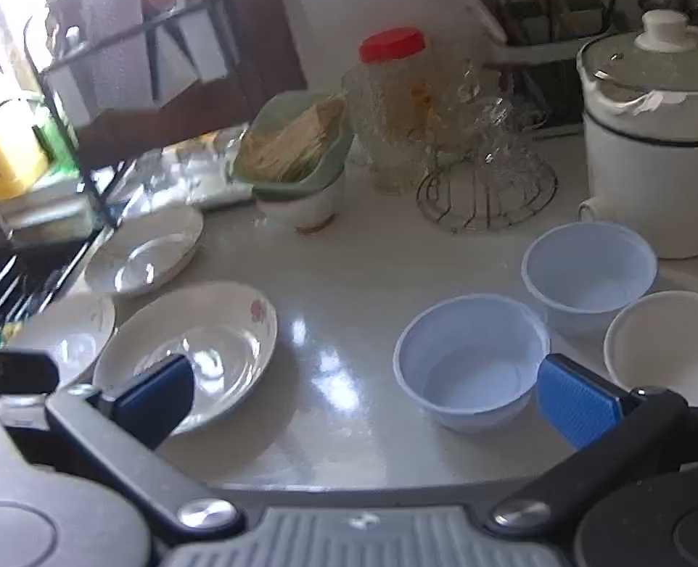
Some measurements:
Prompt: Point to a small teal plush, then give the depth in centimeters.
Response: no small teal plush in this image

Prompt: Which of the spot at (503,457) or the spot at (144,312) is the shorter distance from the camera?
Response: the spot at (503,457)

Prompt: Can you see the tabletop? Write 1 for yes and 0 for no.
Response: 1

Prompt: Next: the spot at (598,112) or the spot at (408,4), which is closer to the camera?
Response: the spot at (598,112)

